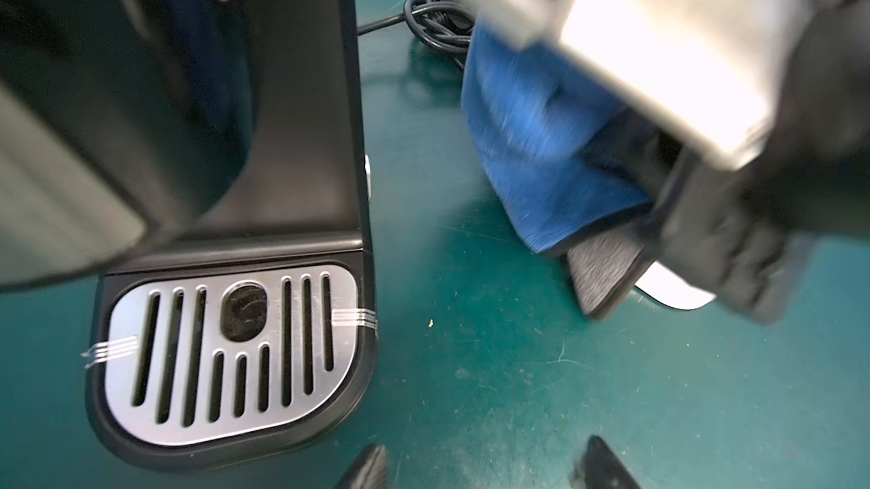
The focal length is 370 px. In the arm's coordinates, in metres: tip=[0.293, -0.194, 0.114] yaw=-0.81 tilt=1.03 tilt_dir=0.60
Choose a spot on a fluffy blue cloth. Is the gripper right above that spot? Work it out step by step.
Fluffy blue cloth: pixel (532, 136)
Spot straight below the gripper: (432, 439)
Gap right in the picture ≈ 0.017 m
Gap up in the picture ≈ 0.090 m
Picture right, in the arm's axes = (cos(yaw), sin(yaw)) = (cos(-0.81), sin(-0.81)) = (0.689, -0.724)
Picture up, in the arm's axes = (-sin(yaw), cos(yaw)) = (0.724, 0.689)
Move = gap right × picture right + gap up × picture up = 0.017 × (0.689, -0.724) + 0.090 × (0.724, 0.689) = (0.077, 0.050) m
Goal = tip + move = (0.293, -0.194) + (0.077, 0.050) = (0.370, -0.144) m
Distance to move = √(0.077² + 0.050²) = 0.092 m
Lined up (within 0.02 m)? 0.092 ≥ 0.02, so no
